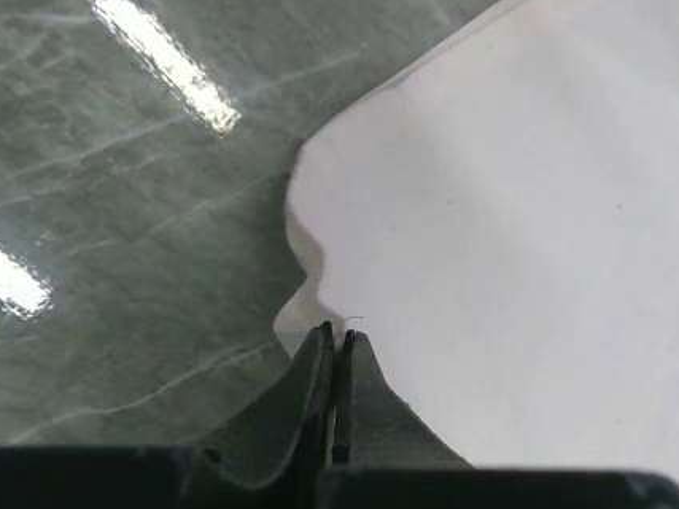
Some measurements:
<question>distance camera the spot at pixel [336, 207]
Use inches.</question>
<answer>11.3 inches</answer>
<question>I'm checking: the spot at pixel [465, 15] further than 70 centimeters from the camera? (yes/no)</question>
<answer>no</answer>
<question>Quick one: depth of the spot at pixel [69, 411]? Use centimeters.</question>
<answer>26.4 centimeters</answer>
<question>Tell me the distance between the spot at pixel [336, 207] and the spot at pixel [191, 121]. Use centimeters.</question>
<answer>7.3 centimeters</answer>
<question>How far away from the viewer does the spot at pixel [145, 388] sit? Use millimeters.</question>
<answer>272 millimeters</answer>
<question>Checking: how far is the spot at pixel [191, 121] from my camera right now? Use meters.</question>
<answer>0.260 meters</answer>
